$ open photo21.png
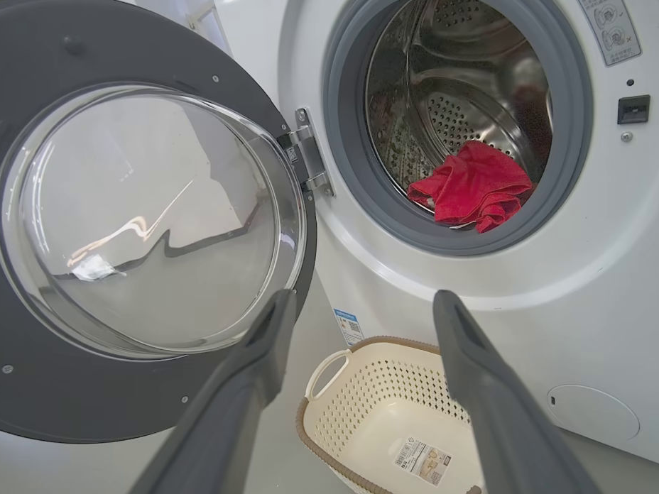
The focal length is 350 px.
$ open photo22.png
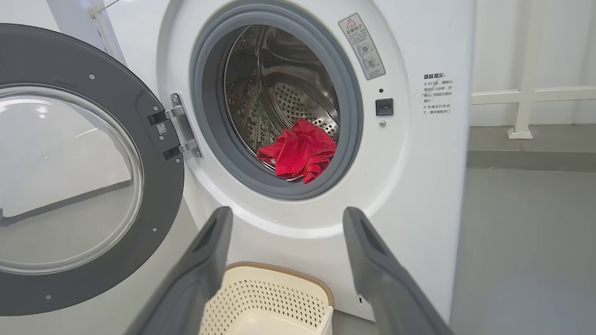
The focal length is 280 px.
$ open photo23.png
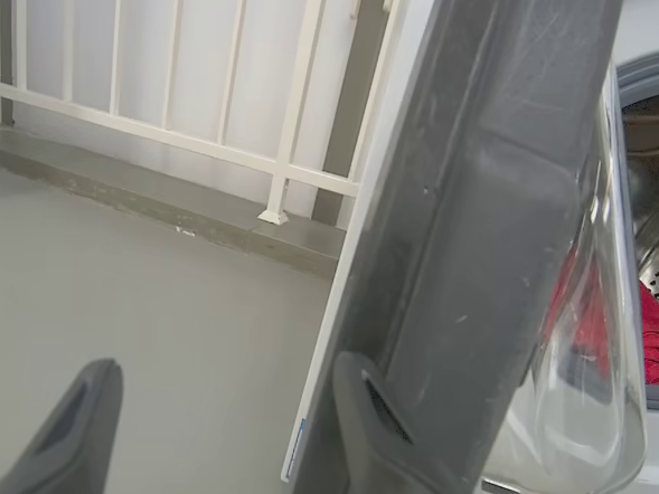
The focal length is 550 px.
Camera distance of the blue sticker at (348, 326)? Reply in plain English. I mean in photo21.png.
It's about 67 cm away.
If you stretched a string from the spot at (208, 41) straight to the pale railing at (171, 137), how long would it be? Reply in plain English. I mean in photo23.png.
I'd say 24 cm.
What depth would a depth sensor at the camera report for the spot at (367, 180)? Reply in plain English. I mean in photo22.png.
41 cm or so.
